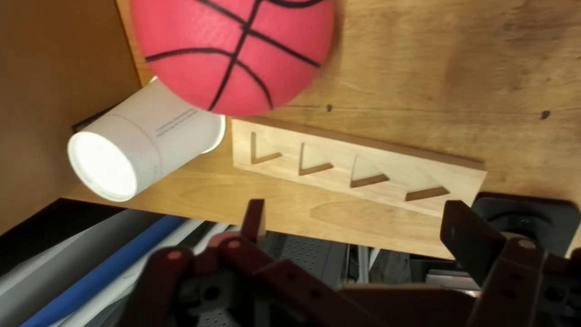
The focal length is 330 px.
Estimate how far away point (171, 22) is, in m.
0.181
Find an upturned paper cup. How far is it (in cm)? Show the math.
Position in the image: (145, 136)
Endpoints: (121, 102), (169, 173)
Size in pixels = sqrt((169 - 121)^2 + (173 - 102)^2) = 86 px
Physical size ≈ 6.6 cm
Depth = focal length * physical size / size in pixels = 330 * 6.6 / 86 = 25.3 cm
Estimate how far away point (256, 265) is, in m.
0.101
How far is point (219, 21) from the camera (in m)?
0.176
